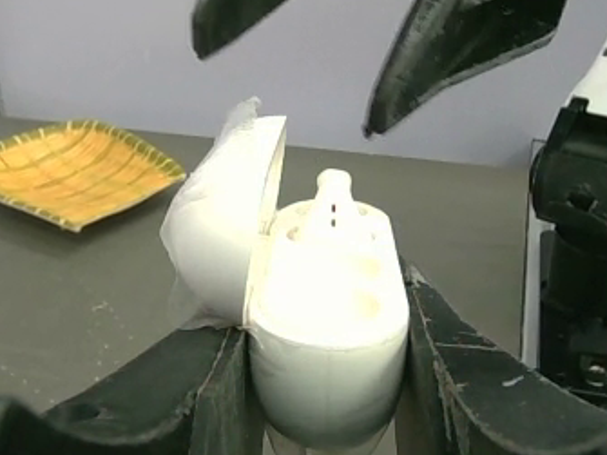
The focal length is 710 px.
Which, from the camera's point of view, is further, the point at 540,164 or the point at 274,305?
the point at 540,164

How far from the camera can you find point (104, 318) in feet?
1.762

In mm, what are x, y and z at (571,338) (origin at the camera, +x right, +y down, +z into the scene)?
(182, 75, 479)

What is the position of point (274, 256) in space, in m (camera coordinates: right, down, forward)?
(-0.005, 0.005, 0.116)

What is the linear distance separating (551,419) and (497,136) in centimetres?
77.0

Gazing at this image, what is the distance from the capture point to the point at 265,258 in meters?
0.114

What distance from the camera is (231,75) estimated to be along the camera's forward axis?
85.1 centimetres

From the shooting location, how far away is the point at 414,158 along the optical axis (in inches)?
30.05

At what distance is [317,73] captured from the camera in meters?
0.817

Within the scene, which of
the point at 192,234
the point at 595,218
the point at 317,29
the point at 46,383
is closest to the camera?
the point at 192,234

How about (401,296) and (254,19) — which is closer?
(401,296)

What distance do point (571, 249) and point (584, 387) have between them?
9.1 cm

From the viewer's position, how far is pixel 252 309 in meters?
0.104

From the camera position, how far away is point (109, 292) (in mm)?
565

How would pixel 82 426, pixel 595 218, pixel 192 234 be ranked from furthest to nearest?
pixel 595 218 > pixel 192 234 > pixel 82 426

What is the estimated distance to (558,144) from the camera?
1.465 ft

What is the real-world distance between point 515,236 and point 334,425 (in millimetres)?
552

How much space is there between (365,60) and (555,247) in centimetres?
37.9

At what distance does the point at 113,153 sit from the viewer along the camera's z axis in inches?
29.56

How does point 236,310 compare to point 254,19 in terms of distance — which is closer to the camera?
point 236,310

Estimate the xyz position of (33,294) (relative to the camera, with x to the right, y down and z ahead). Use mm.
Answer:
(-212, 52, 566)

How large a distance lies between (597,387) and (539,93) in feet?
1.368

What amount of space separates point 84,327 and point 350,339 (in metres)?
0.467
